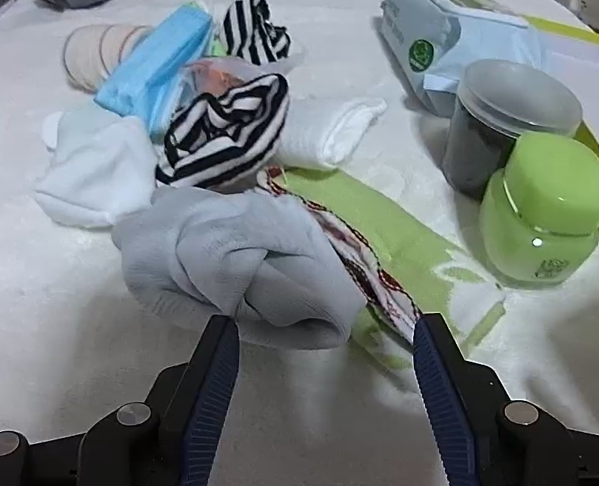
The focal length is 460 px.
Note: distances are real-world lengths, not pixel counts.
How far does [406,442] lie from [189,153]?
0.467ft

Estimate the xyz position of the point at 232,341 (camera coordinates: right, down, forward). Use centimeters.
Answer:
(-1.7, 2.4, 11.0)

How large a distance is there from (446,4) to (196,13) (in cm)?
16.2

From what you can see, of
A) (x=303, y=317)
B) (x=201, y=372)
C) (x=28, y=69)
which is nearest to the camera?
(x=201, y=372)

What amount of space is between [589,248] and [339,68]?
8.75 inches

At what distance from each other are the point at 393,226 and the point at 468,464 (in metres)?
0.115

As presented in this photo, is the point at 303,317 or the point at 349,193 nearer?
the point at 303,317

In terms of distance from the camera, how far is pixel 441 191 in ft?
0.781

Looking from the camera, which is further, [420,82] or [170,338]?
[420,82]

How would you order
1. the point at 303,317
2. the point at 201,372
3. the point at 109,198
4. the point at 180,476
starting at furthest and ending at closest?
the point at 109,198, the point at 303,317, the point at 201,372, the point at 180,476

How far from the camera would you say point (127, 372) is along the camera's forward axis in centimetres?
16.2

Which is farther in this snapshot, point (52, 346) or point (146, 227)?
point (52, 346)

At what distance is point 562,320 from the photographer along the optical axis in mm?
184

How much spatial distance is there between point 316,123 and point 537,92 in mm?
126

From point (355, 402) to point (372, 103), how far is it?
0.399 ft

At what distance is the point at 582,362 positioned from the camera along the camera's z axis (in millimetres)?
169

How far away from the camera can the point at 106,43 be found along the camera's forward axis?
250 mm

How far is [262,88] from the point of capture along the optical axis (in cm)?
18.0

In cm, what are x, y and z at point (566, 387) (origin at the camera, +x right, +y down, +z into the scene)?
(11.1, 6.3, 16.2)

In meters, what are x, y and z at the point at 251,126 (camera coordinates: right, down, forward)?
(-0.020, -0.047, 0.180)

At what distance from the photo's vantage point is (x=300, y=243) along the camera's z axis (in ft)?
0.461

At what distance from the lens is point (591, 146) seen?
22.8 cm

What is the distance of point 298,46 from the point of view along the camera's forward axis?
342 millimetres
